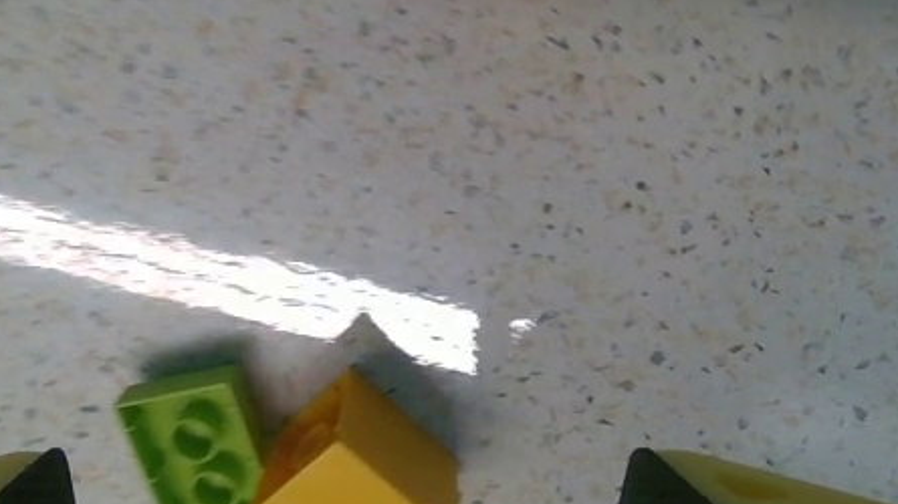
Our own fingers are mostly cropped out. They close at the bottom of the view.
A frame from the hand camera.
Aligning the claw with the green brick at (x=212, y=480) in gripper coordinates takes 3.4 cm left and 8.7 cm down.
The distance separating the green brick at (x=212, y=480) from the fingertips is 12.6 cm.
